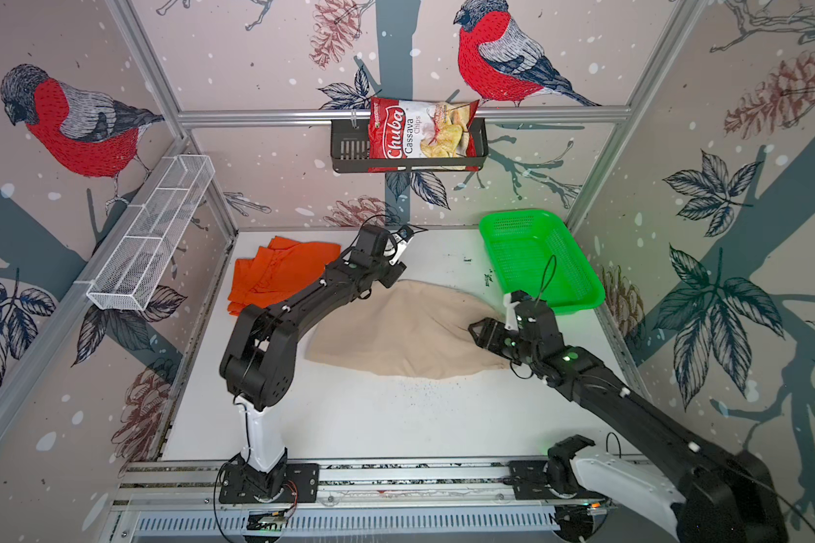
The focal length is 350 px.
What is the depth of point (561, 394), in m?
0.599
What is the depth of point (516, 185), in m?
1.155
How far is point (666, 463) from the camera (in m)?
0.449
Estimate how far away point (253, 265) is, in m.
1.085
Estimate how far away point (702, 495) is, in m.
0.393
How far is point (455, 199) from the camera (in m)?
1.200
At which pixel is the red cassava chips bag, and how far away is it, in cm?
(400, 128), 88.9 cm
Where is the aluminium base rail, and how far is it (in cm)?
(421, 485), 75.9 cm
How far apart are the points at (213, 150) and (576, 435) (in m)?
1.155
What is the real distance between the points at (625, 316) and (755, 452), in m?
0.393
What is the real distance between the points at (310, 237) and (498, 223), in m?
0.621
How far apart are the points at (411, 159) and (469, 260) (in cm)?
40.6
